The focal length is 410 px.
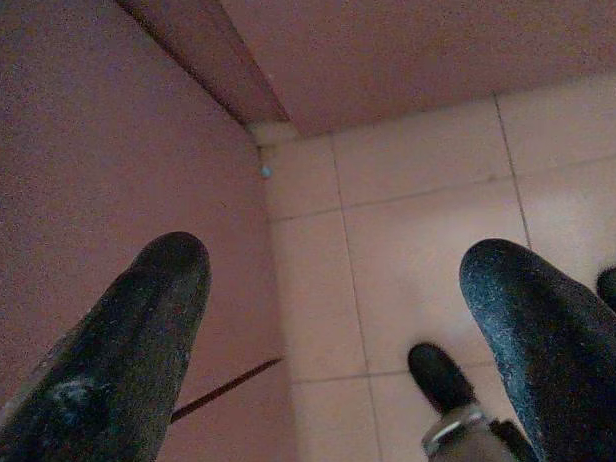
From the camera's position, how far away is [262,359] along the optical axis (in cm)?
60.9

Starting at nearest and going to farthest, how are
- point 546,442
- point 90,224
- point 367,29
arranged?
point 546,442, point 90,224, point 367,29

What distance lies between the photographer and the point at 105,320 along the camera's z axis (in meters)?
0.066

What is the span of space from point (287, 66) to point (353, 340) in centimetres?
46.6

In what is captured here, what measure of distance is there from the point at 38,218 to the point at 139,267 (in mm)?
240

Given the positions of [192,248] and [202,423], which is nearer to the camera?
[192,248]

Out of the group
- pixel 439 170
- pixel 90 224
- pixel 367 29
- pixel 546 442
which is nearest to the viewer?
pixel 546 442

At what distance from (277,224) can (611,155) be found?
58.0cm

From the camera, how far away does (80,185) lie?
31.1 cm

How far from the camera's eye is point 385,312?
704 mm

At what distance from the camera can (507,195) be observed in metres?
0.671

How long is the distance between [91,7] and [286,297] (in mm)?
534

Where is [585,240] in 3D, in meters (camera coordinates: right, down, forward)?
(0.447, 0.015, 0.635)

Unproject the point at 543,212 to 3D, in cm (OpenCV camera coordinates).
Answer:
(39.0, -3.1, 65.5)

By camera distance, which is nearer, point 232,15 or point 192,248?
point 192,248

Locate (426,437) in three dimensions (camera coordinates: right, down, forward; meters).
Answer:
(0.110, 0.192, 0.368)

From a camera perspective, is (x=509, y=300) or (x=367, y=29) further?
(x=367, y=29)

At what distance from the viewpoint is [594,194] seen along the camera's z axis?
639 mm

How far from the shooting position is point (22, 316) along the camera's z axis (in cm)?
24.3

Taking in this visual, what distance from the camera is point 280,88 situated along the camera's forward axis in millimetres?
566

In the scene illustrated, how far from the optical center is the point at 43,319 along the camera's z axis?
0.838 feet

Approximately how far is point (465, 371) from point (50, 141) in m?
0.652

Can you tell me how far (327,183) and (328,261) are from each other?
0.485ft
